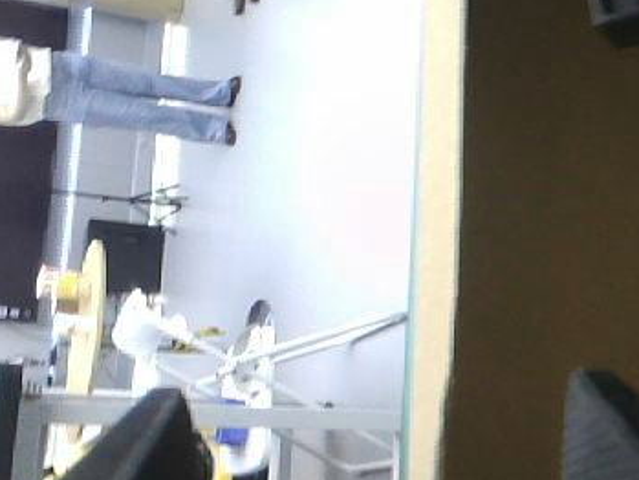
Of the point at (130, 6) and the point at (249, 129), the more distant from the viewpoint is the point at (130, 6).
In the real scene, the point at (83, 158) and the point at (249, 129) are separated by 5.4 feet, point to point.
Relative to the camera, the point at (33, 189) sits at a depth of 17.0 feet.
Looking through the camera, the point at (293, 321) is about 10.6 feet away.
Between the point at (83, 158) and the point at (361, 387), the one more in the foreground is the point at (361, 387).
